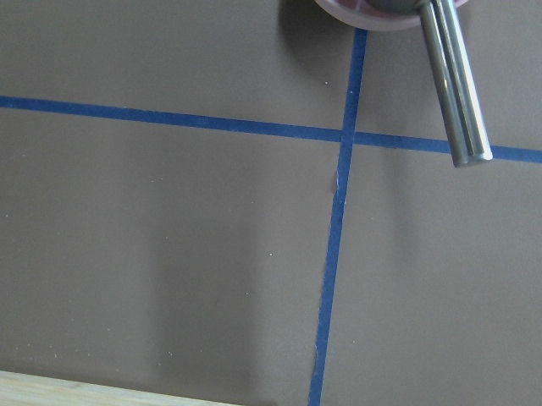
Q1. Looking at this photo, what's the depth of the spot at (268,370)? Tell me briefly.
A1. The camera sees the spot at (268,370) at a depth of 33.5 cm.

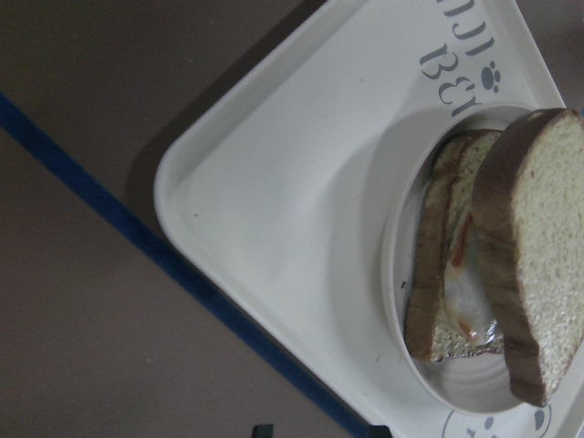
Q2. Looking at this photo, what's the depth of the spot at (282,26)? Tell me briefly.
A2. The camera sees the spot at (282,26) at a depth of 21.5 cm.

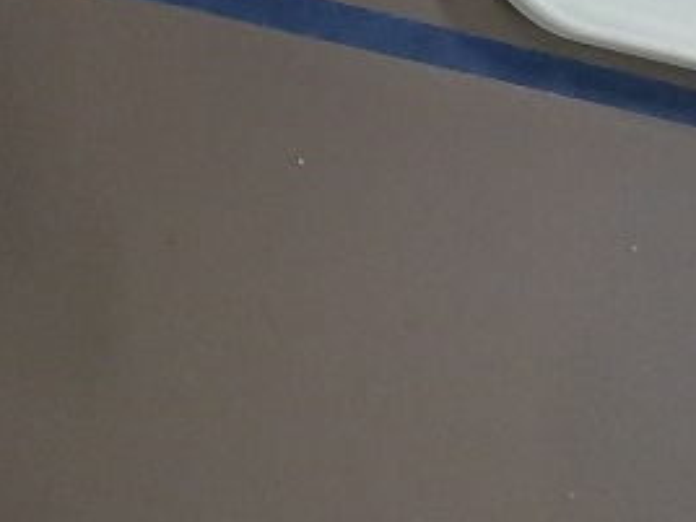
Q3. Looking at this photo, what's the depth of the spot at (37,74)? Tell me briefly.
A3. The camera sees the spot at (37,74) at a depth of 26.2 cm.

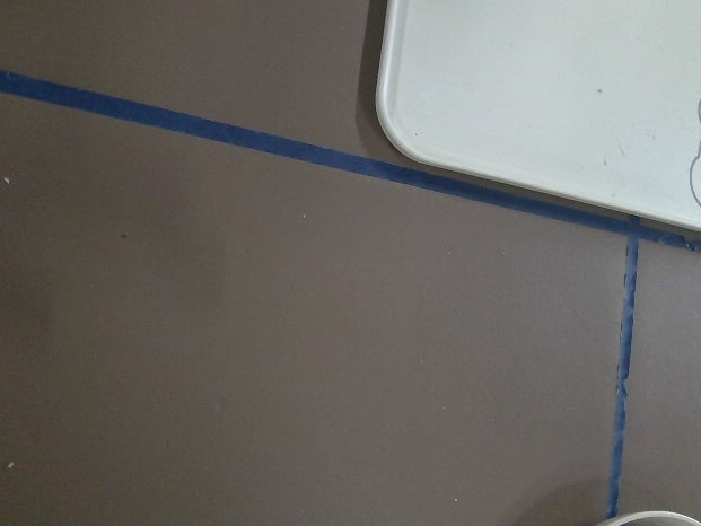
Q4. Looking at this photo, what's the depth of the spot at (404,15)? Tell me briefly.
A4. The camera sees the spot at (404,15) at a depth of 30.2 cm.

